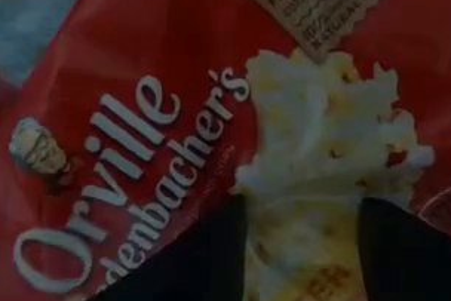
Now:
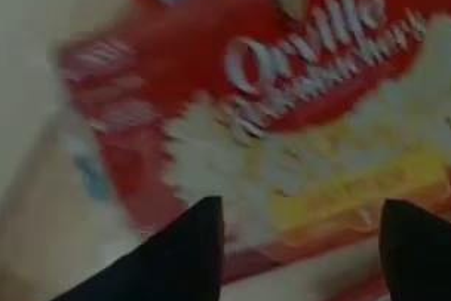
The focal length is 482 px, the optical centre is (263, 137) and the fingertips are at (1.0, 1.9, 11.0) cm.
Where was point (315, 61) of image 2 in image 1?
[128, 200]
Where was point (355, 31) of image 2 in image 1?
[152, 138]
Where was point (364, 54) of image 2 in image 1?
[184, 155]
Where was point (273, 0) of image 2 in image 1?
[24, 165]
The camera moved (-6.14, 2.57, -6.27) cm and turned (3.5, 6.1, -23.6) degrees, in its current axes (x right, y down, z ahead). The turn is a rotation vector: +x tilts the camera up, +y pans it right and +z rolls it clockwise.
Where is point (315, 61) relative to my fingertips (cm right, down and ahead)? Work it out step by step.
Same point in image 1: (128, 200)
Lens distortion: small
With the camera's turn undone = (128, 200) rotated by (-3.5, -6.1, 23.6) degrees = (50, 159)
Shift in x = 50 - 315 = -265 px
Pixels from centre = 50 - 263 = -213 px
Depth = (focal length * move right - pixels from centre * move ahead) / shift = (482 * (-6.14) - (-213) * (-6.27)) / (-265) = (-2959.48 - 1335.51) / (-265) = -4294.99 / (-265) = 16.2 cm
Right of the camera = (x - centre x) * depth / focal length = (315 - 263) * 16.2 / 482 = 1.7 cm
Down from the camera = (y - centre y) * depth / focal length = (61 - 137) * 16.2 / 482 = -2.6 cm
Offset = (right, down, depth) - fingertips = (1.7, -2.6, 16.2) - (1.0, 1.9, 11.0) = (0.7, -4.5, 5.2) cm
Would the fingertips close on that exact spot? no
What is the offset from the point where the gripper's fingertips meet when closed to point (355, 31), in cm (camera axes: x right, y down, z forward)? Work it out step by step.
Same point in image 1: (152, 138)
Lens distortion: small
With the camera's turn undone = (152, 138) rotated by (-3.5, -6.1, 23.6) degrees = (101, 111)
Shift in x = 101 - 355 = -254 px
Pixels from centre = 101 - 263 = -162 px
Depth = (focal length * move right - pixels from centre * move ahead) / shift = (482 * (-6.14) - (-162) * (-6.27)) / (-254) = (-2959.48 - 1015.74) / (-254) = -3975.22 / (-254) = 15.7 cm
Right of the camera = (x - centre x) * depth / focal length = (355 - 263) * 15.7 / 482 = 3.0 cm
Down from the camera = (y - centre y) * depth / focal length = (31 - 137) * 15.7 / 482 = -3.5 cm
Offset = (right, down, depth) - fingertips = (3.0, -3.5, 15.7) - (1.0, 1.9, 11.0) = (2.0, -5.4, 4.7) cm
Would the fingertips close on that exact spot? no
